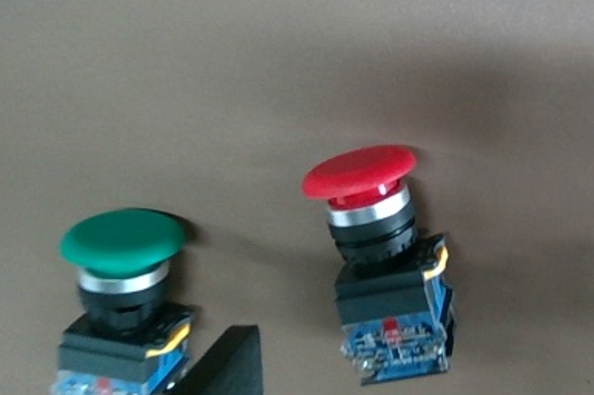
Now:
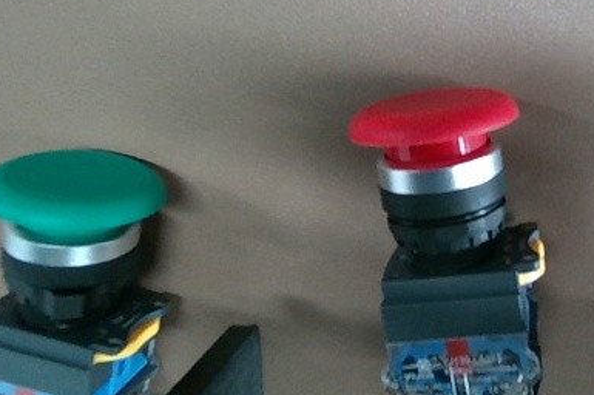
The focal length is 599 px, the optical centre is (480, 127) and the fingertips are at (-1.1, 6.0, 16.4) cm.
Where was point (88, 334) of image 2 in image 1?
[141, 337]
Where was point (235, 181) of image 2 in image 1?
[232, 222]
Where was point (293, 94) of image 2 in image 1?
[268, 159]
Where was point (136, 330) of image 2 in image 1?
[173, 333]
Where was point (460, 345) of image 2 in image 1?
[391, 322]
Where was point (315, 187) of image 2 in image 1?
[289, 221]
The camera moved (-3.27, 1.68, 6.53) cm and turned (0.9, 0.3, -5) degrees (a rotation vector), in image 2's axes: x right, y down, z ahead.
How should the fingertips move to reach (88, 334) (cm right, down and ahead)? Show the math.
In image 1: (141, 337)
Lens distortion: small
Corrected for the turn = (141, 337) rotated by (-0.9, -0.3, 5) degrees = (117, 317)
Shift in x = 117 − 88 = 29 px
Pixels from centre = 117 − 480 = -363 px
Depth = (focal length × move right − pixels from centre × move ahead) / shift = (599 × (-3.27) − (-363) × 6.53) / 29 = (-1958.73 − (-2370.39)) / 29 = 411.66 / 29 = 14.2 cm
Right of the camera = (x − centre x) × depth / focal length = (88 − 480) × 14.2 / 599 = -9.3 cm
Down from the camera = (y − centre y) × depth / focal length = (334 − 127) × 14.2 / 599 = 4.9 cm
From the fingertips = (right, down, depth) − fingertips = (-9.3, 4.9, 14.2) − (-1.1, 6.0, 16.4) = (-8.2, -1.1, -2.2) cm
If I closed now, would that point be between the fingertips? no
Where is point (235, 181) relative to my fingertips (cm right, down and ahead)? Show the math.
In image 1: (232, 222)
Lens distortion: small
Corrected for the turn = (232, 222) rotated by (-0.9, -0.3, 5) degrees = (220, 210)
Shift in y = 210 − 181 = 29 px
Pixels from centre = 210 − 127 = 83 px
Depth = (focal length × move down − pixels from centre × move ahead) / shift = (599 × 1.68 − 83 × 6.53) / 29 = (1006.32 − 541.99) / 29 = 464.33 / 29 = 16.0 cm
Right of the camera = (x − centre x) × depth / focal length = (235 − 480) × 16.0 / 599 = -6.5 cm
Down from the camera = (y − centre y) × depth / focal length = (181 − 127) × 16.0 / 599 = 1.4 cm
From the fingertips = (right, down, depth) − fingertips = (-6.5, 1.4, 16.0) − (-1.1, 6.0, 16.4) = (-5.4, -4.6, -0.4) cm
If I closed now, would that point be between the fingertips? no
